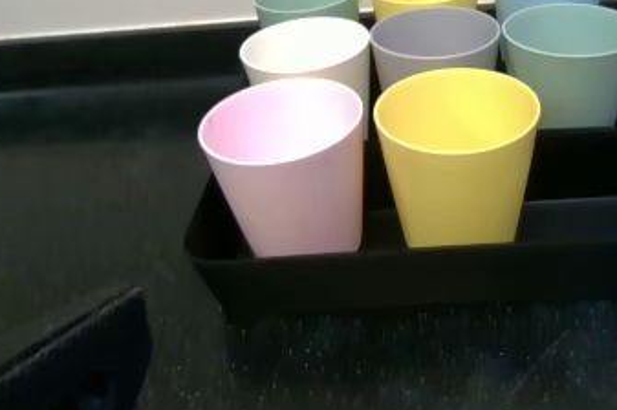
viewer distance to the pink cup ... 10 in
